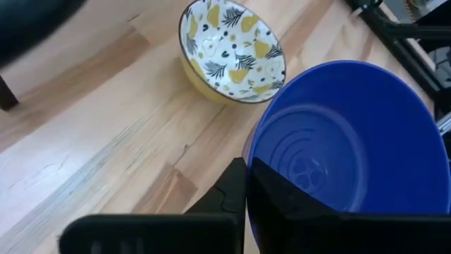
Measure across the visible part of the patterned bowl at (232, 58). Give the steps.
Actual span ≈ 11.0 cm
Edge pixels: (183, 51), (282, 51)
Apparent span = 282 − 183 = 99 px
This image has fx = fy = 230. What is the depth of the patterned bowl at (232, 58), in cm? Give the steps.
Depth = focal length × actual span / apparent span = 230 × 11.0 / 99 = 25.6 cm
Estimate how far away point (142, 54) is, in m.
0.237
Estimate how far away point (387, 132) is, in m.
0.136
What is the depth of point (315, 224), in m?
0.043
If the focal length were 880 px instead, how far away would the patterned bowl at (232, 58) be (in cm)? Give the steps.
Depth = focal length × actual span / apparent span = 880 × 11.0 / 99 = 97.8 cm
